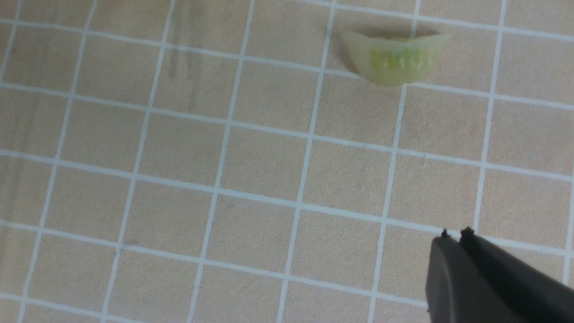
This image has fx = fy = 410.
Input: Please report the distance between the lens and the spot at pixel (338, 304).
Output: About 22 centimeters.
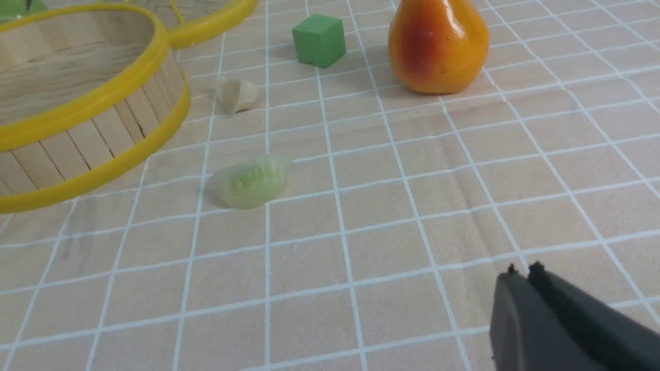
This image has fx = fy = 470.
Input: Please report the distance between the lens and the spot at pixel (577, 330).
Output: About 9 centimeters.
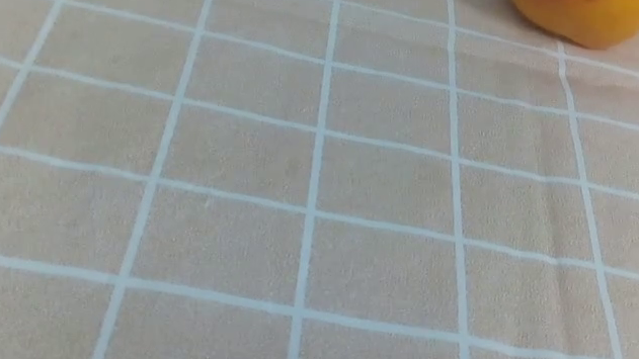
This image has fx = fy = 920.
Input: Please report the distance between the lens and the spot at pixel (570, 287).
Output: About 28 centimeters.
